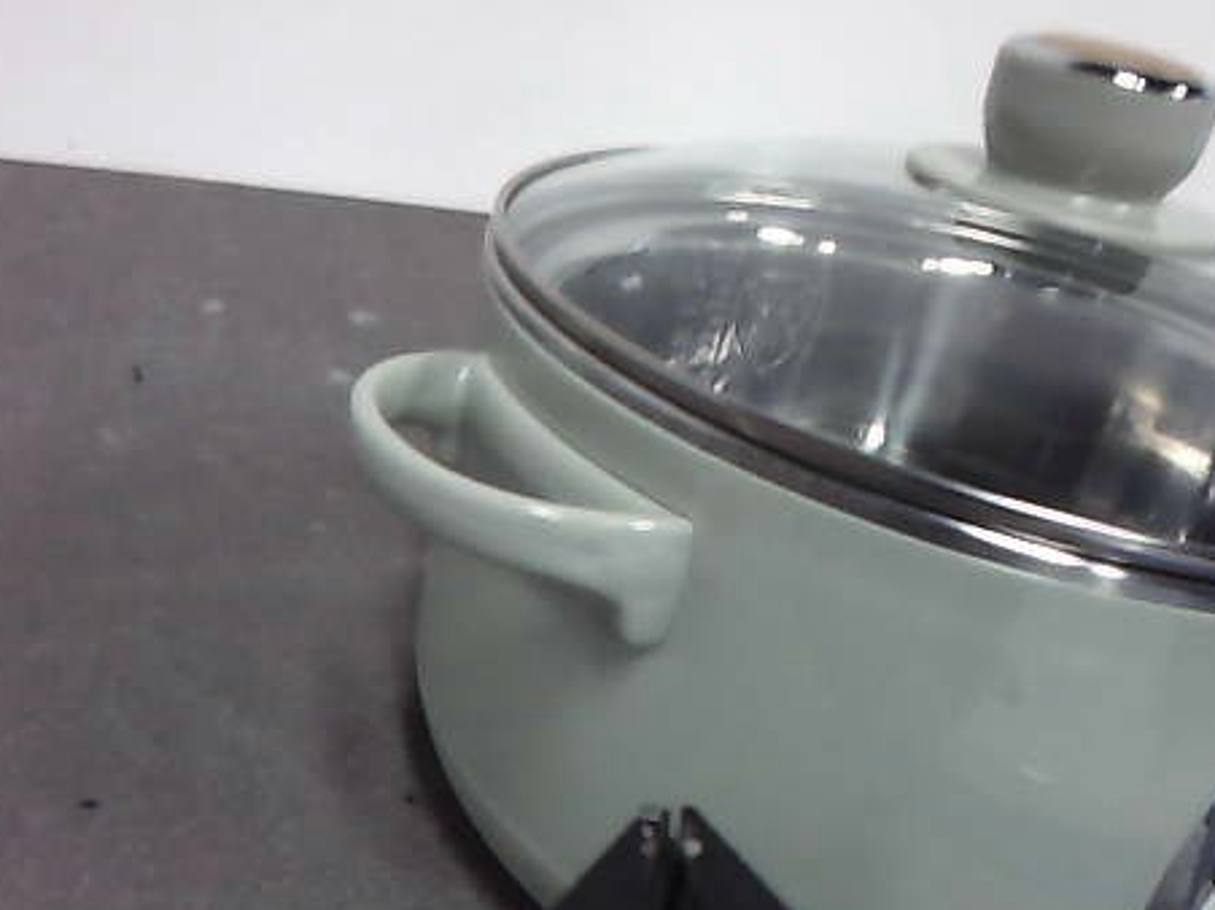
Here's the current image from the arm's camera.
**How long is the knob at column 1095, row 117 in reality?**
45 millimeters

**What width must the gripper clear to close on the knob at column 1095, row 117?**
31 millimeters

